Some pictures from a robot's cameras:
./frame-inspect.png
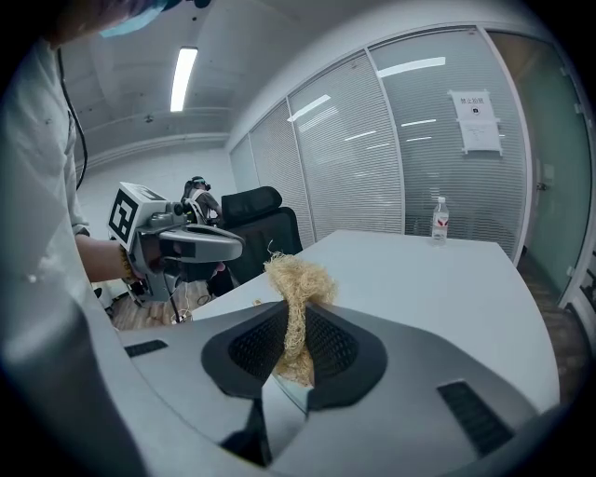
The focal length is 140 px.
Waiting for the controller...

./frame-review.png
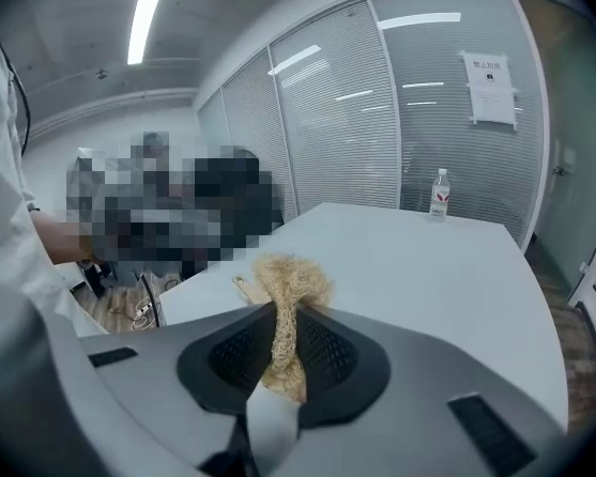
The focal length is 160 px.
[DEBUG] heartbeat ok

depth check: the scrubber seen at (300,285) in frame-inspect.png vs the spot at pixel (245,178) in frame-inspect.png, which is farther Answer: the spot at pixel (245,178) in frame-inspect.png
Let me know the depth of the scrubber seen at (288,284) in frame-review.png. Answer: 4.4 inches
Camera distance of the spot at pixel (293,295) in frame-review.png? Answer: 4.3 inches
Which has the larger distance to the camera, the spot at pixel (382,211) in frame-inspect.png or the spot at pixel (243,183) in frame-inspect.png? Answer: the spot at pixel (243,183) in frame-inspect.png
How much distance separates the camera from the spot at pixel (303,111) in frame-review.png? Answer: 46.3 inches
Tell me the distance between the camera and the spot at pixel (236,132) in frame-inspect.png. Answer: 86.8 inches
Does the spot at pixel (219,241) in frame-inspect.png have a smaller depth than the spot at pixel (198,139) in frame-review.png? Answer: yes
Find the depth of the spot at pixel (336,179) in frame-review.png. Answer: 51.9 inches
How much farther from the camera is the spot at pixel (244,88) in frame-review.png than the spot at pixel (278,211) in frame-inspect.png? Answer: 23.8 inches
